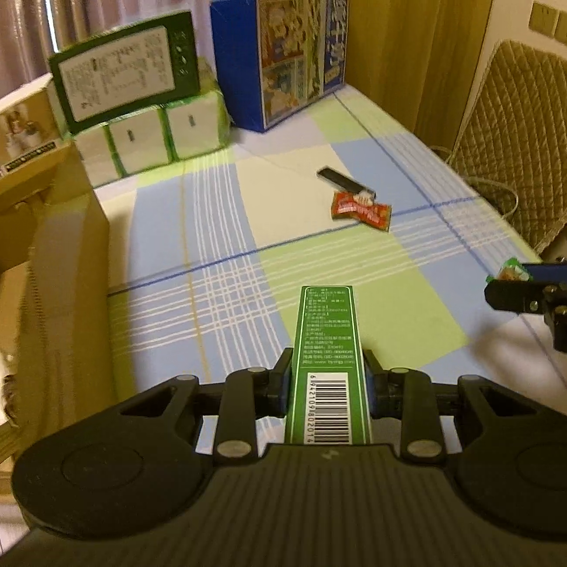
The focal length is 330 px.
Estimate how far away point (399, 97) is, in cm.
76.1
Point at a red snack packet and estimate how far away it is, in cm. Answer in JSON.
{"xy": [349, 205], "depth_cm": 35.7}
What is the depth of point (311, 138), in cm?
47.5
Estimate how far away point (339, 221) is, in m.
0.364
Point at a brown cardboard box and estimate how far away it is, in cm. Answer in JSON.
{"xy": [63, 249], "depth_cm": 19.5}
